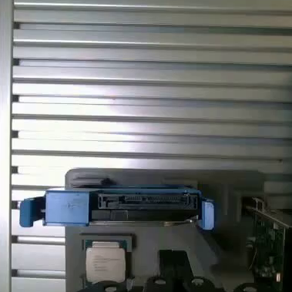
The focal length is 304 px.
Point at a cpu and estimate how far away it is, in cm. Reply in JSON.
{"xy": [108, 262], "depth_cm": 32.1}
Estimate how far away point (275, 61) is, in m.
0.328
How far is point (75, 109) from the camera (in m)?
0.335
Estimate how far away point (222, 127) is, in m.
0.334
